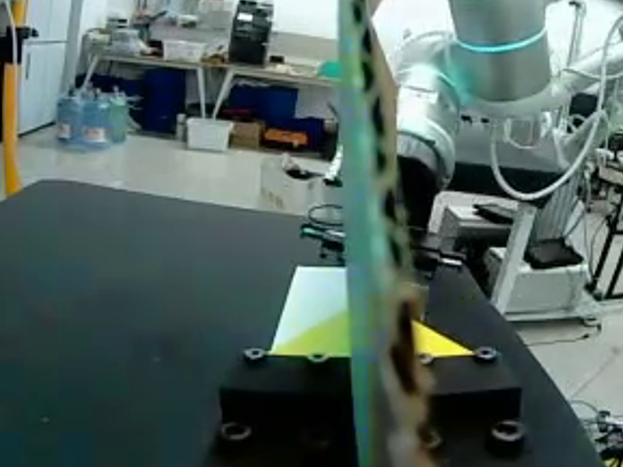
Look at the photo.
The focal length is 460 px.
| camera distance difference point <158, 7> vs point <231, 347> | 3.76 metres |
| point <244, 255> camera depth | 0.56 metres |
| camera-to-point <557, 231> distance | 1.89 metres |
